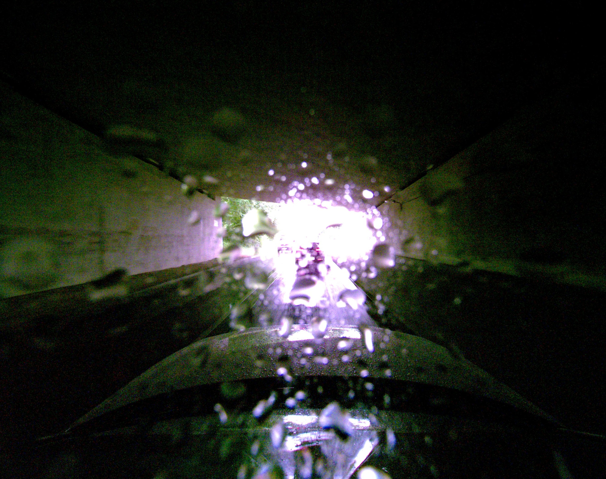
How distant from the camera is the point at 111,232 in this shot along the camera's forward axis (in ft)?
28.1

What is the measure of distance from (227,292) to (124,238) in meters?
5.74

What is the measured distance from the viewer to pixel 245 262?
50.7 feet

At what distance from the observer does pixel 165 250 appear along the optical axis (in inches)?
461

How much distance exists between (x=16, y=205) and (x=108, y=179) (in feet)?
10.2

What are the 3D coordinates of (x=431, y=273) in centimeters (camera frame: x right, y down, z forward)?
(455, 127, 833)

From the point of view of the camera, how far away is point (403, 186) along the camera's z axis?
1614 cm

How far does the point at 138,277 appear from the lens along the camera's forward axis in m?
8.96

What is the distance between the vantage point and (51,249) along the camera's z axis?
21.6 ft

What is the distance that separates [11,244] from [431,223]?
15464mm

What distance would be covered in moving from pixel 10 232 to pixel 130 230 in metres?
3.84

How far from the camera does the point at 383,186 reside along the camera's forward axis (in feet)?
53.1

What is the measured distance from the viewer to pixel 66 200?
702 cm

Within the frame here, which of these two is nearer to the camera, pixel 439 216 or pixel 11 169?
pixel 11 169

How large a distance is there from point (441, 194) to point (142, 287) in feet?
42.1

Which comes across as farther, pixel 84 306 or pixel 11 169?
pixel 11 169

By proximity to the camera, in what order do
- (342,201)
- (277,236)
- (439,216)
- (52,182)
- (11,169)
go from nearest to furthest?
(11,169), (52,182), (439,216), (342,201), (277,236)

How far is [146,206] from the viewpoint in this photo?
10464mm

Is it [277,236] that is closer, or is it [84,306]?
[84,306]

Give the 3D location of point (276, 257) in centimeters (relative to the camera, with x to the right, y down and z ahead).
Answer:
(-263, 161, 1920)

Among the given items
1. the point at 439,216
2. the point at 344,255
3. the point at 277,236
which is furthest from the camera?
the point at 277,236

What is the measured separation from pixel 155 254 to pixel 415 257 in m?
14.4

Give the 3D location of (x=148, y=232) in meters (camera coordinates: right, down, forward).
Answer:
(-7.38, -0.26, 10.55)
